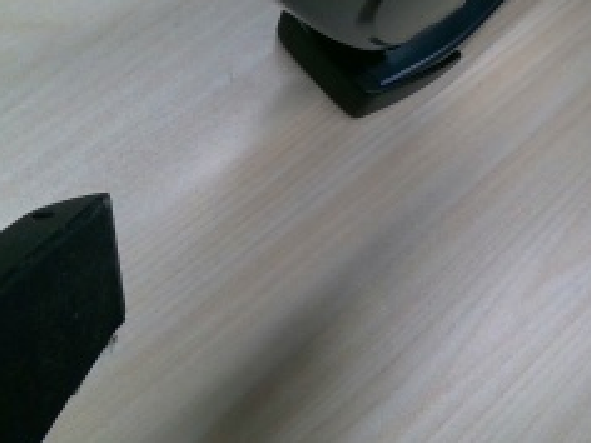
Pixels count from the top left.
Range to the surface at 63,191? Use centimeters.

16.7 cm

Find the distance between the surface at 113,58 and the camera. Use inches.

7.1 in

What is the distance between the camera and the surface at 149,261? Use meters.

0.164 m

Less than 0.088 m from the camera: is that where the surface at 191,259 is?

no

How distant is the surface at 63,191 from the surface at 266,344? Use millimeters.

75 mm

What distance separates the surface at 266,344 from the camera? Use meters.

0.161 m

